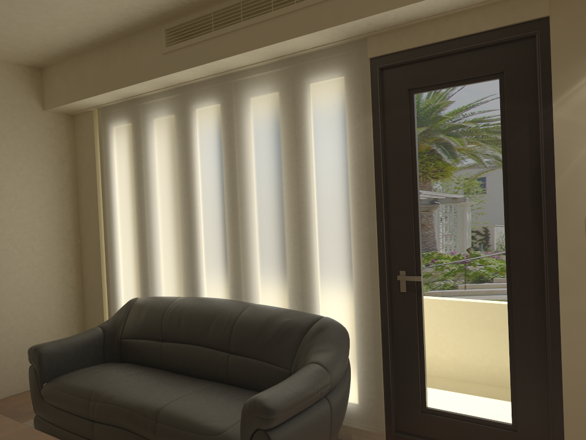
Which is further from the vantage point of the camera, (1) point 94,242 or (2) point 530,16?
(1) point 94,242

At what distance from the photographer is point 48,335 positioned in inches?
191

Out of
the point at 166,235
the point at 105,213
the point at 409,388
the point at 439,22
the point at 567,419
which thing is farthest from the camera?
the point at 105,213

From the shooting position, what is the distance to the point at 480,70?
2.79 metres

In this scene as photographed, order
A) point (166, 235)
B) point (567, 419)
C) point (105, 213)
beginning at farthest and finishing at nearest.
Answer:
1. point (105, 213)
2. point (166, 235)
3. point (567, 419)

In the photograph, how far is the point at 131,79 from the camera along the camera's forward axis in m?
4.06

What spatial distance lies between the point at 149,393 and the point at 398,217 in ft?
6.13

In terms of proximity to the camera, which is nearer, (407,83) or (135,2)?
(407,83)

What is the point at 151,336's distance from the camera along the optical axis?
381 cm

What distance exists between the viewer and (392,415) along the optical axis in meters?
3.16

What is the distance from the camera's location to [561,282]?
102 inches

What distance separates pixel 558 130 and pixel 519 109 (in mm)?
228

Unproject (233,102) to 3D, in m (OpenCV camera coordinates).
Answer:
(-0.44, -0.88, 3.81)

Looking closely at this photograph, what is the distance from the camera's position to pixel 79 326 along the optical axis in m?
5.10

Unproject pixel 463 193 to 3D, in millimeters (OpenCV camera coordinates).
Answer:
(976, -153, 2909)

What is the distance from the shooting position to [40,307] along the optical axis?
4789 mm

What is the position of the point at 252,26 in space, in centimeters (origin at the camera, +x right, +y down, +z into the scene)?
(-26, -126, 331)

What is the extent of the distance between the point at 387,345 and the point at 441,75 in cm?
165

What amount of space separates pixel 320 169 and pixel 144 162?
6.03ft

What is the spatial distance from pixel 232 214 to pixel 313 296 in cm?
92

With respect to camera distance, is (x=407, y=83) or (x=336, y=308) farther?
(x=336, y=308)

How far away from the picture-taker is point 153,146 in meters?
4.37

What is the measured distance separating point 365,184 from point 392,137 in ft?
1.08
